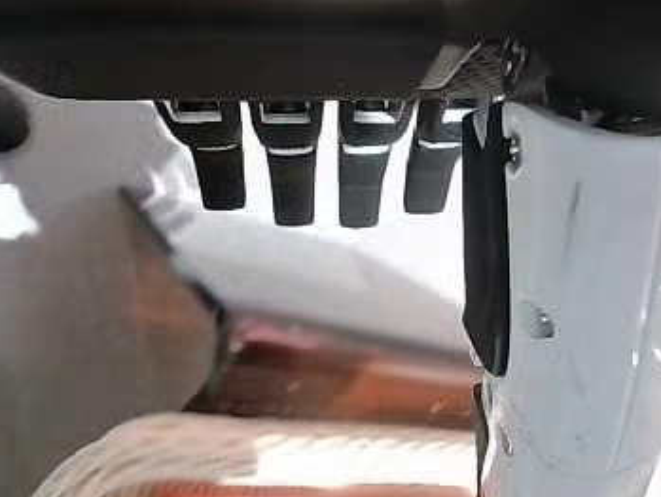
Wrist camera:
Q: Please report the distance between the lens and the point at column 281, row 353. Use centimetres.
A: Somewhere near 29.7 cm.
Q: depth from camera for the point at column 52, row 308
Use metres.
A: It's about 0.574 m away.
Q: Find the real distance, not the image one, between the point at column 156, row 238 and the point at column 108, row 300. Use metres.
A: Best guess: 0.076 m.
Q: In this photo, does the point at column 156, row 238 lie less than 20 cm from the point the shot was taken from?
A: no
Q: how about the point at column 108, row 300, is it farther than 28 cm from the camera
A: yes
